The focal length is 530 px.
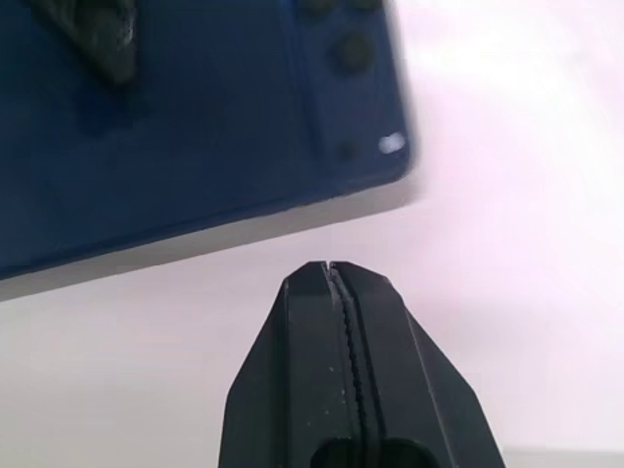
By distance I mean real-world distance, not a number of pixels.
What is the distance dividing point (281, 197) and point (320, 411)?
10.7 cm

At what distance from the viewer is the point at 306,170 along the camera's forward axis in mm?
165

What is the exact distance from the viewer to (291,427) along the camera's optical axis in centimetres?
5.8

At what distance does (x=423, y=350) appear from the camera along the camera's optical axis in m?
0.072

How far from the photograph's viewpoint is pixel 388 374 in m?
0.065

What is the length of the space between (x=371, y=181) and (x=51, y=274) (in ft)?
0.328

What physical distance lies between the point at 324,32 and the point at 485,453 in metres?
0.143

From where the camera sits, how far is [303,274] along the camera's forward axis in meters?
0.086

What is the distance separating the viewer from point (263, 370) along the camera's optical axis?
0.067 meters

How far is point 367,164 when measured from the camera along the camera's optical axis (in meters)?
0.173

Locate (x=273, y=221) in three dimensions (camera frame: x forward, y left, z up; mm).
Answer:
(164, 12, 4)

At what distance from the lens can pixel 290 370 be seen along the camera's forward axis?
0.211 feet

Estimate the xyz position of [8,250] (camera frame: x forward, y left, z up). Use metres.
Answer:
(0.131, 0.078, -0.004)

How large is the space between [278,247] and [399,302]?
9.0cm

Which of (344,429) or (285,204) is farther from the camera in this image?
(285,204)

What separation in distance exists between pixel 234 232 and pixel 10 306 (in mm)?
64

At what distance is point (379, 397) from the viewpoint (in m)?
0.062

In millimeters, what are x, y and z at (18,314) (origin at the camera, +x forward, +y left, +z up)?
(131, 76, -21)

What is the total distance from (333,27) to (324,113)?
0.029 meters
